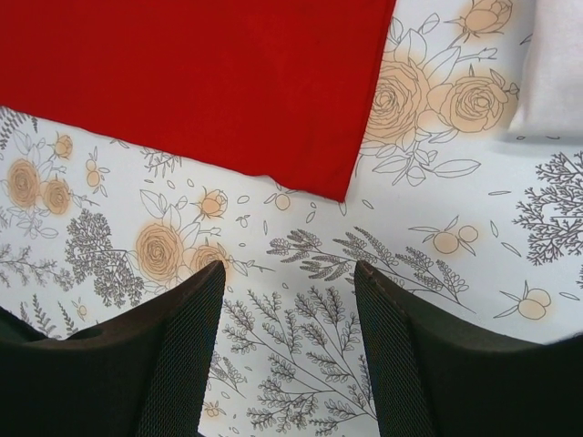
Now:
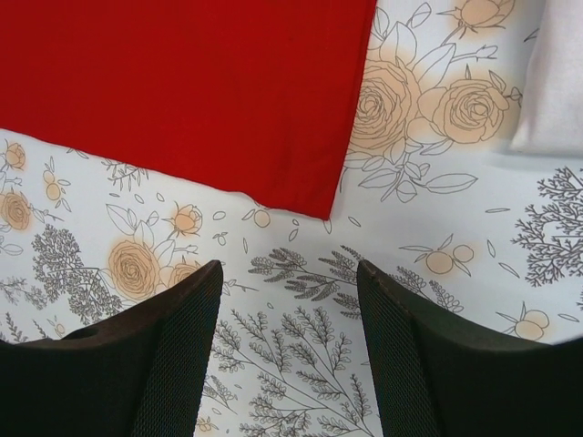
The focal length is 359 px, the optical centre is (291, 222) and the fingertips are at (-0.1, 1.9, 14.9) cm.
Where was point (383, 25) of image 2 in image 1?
[398, 32]
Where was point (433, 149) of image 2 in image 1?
[440, 138]
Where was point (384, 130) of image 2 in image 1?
[397, 121]
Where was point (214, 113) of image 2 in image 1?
[246, 106]
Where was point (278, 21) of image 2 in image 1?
[307, 28]
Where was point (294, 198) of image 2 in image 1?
[313, 182]
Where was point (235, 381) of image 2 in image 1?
[246, 363]
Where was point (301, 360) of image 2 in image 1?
[312, 340]
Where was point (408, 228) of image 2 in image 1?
[417, 210]
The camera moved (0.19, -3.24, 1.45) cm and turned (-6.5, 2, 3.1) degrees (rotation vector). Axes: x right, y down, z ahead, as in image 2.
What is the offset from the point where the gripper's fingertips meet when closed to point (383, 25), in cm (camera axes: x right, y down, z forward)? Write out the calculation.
In image 1: (398, 32)
Lens distortion: small
Corrected for the turn = (398, 32) rotated by (6.5, -2, -3.1) degrees = (379, -27)
Parallax in y = -27 − 25 = -52 px
Pixels from centre = -27 − 222 = -249 px
Depth = (focal length × move down − pixels from centre × move ahead) / parallax = (359 × (-3.24) − (-249) × 1.45) / (-52) = (-1163.16 − (-361.05)) / (-52) = -802.11 / (-52) = 15.4 cm
Right of the camera = (x − centre x) × depth / focal length = (383 − 291) × 15.4 / 359 = 3.9 cm
Down from the camera = (y − centre y) × depth / focal length = (25 − 222) × 15.4 / 359 = -8.5 cm
Offset = (right, down, depth) − fingertips = (3.9, -8.5, 15.4) − (-0.1, 1.9, 14.9) = (4.0, -10.4, 0.5) cm
Between the fingers? no
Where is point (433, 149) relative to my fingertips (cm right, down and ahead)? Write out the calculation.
In image 1: (440, 138)
Lens distortion: small
Corrected for the turn = (440, 138) rotated by (6.5, -2, -3.1) degrees = (424, 87)
Parallax in y = 87 − 149 = -62 px
Pixels from centre = 87 − 222 = -135 px
Depth = (focal length × move down − pixels from centre × move ahead) / parallax = (359 × (-3.24) − (-135) × 1.45) / (-62) = (-1163.16 − (-195.75)) / (-62) = -967.41 / (-62) = 15.6 cm
Right of the camera = (x − centre x) × depth / focal length = (433 − 291) × 15.6 / 359 = 6.2 cm
Down from the camera = (y − centre y) × depth / focal length = (149 − 222) × 15.6 / 359 = -3.2 cm
Offset = (right, down, depth) − fingertips = (6.2, -3.2, 15.6) − (-0.1, 1.9, 14.9) = (6.3, -5.1, 0.7) cm
Between the fingers? no
